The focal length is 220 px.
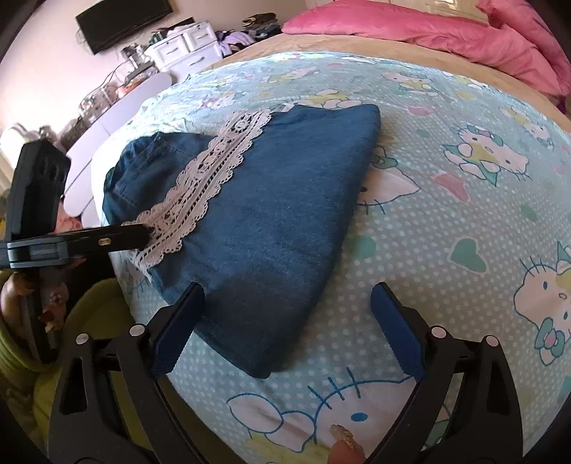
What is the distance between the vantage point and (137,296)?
173 millimetres

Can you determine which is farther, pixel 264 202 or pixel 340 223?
pixel 264 202

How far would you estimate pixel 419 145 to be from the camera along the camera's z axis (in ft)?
0.569

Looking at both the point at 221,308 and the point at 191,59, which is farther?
the point at 191,59

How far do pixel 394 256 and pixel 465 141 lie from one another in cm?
17.2

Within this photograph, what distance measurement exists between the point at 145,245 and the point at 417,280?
194 millimetres

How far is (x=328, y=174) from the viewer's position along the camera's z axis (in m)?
0.147

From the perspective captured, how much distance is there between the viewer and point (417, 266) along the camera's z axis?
113mm

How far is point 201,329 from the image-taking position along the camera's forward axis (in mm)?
109

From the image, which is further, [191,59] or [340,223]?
[191,59]

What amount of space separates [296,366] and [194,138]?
0.288 m

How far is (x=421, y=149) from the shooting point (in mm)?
170

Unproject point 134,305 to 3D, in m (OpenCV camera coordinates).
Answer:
(-0.151, 0.078, 0.173)

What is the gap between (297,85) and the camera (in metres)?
0.331

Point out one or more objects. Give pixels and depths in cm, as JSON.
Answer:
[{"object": "folded blue denim pants", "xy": [264, 221], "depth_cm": 14.4}, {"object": "pale-blue cartoon-cat sheet", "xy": [445, 228], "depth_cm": 12.1}]

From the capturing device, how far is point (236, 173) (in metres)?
0.185

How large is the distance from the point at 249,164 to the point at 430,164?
0.160m

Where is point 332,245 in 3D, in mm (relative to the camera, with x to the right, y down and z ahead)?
(27, 10, 124)
